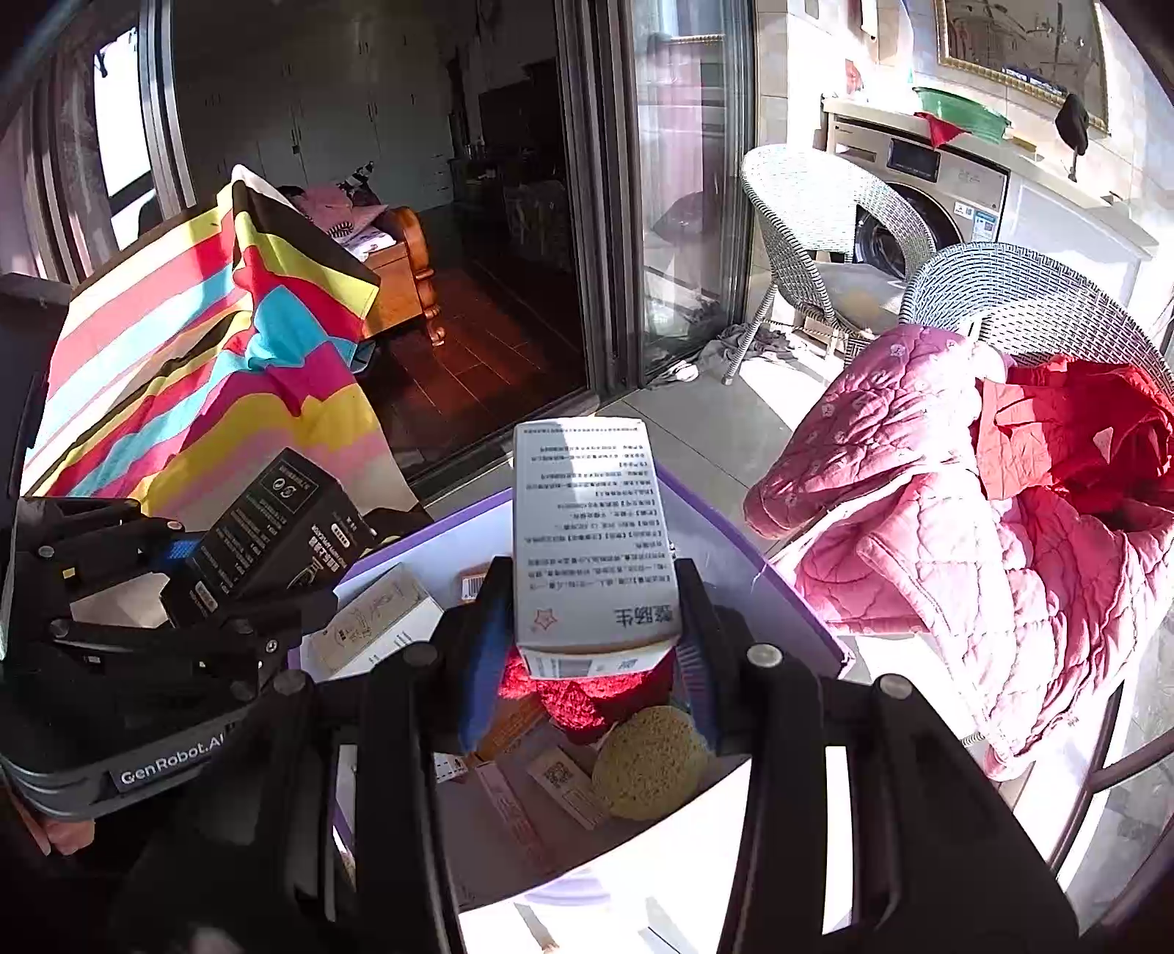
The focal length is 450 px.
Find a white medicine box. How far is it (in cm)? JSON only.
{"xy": [591, 536], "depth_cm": 11.0}
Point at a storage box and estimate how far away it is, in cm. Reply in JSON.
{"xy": [749, 544], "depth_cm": 28.1}
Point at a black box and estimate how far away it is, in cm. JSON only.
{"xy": [272, 536], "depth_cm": 12.0}
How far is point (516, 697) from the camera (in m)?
0.29
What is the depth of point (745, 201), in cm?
121.8
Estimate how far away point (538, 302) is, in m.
1.82
